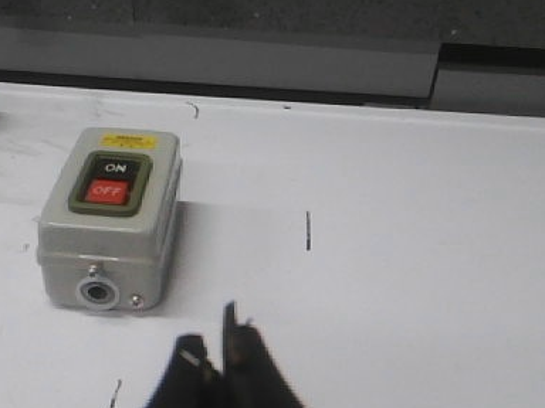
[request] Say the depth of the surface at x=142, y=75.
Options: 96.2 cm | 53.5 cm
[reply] 53.5 cm
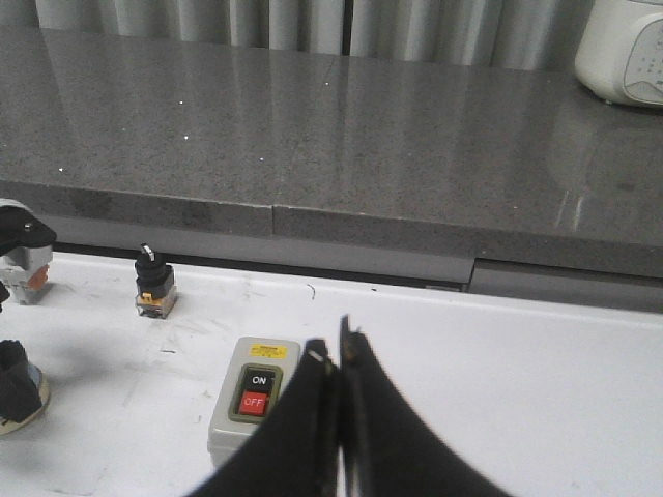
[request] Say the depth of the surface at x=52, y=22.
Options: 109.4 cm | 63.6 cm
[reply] 109.4 cm
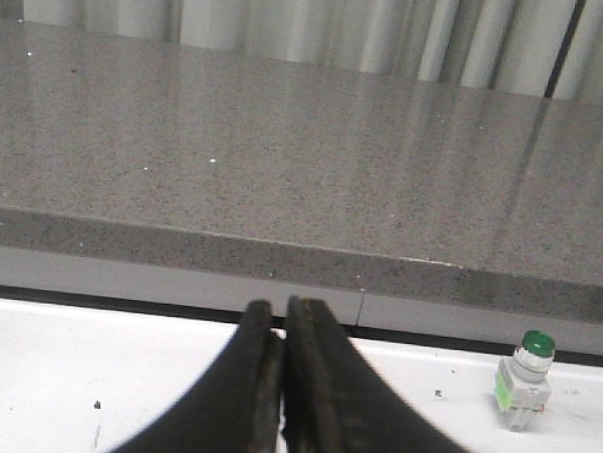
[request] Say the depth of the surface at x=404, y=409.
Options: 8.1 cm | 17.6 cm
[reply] 8.1 cm
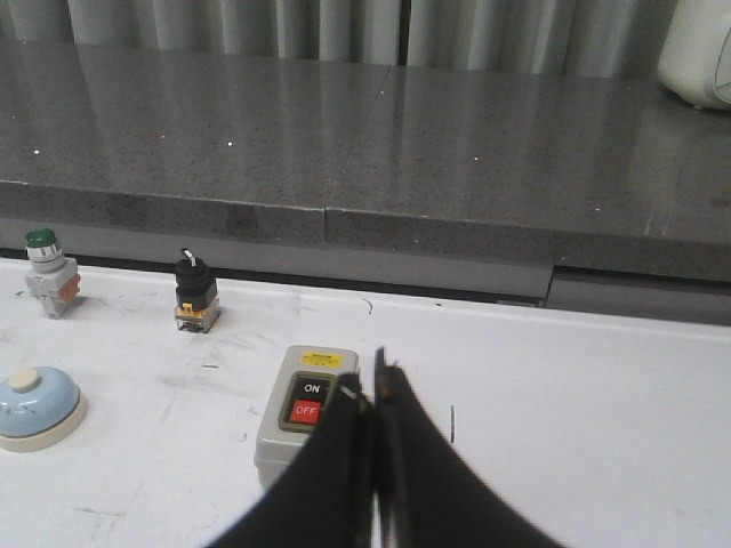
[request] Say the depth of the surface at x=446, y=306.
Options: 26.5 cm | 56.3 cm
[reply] 56.3 cm
